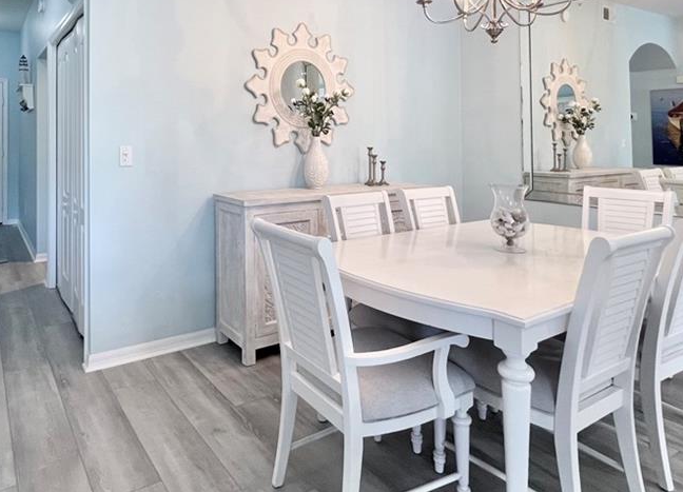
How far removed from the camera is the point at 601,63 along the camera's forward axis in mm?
3571

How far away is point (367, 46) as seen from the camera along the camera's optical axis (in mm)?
3701

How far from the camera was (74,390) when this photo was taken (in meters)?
2.38

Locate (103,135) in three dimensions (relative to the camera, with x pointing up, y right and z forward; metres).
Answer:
(0.61, -1.31, 2.52)

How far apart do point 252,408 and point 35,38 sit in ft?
15.0

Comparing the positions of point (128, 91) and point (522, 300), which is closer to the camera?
point (522, 300)

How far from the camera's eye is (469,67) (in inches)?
168

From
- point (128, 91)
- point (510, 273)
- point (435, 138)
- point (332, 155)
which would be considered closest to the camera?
point (510, 273)

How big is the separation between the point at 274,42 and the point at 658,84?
2.44 metres

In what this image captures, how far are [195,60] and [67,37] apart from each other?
1.25 metres

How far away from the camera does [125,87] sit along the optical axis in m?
2.55

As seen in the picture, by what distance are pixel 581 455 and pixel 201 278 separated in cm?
204

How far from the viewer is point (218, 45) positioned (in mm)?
2878

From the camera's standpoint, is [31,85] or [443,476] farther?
[31,85]

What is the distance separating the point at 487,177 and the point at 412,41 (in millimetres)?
1271

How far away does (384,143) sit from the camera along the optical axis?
12.8 feet

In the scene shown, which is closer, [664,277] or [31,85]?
[664,277]

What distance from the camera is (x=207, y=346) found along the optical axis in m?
3.01

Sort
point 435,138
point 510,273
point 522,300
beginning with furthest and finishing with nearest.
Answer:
1. point 435,138
2. point 510,273
3. point 522,300

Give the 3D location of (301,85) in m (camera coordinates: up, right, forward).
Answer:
(1.10, -0.28, 3.28)

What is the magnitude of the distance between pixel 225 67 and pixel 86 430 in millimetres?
2121

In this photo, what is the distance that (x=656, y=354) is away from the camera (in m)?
1.92

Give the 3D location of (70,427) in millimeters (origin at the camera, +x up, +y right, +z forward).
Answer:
(-779, -1175, 2073)
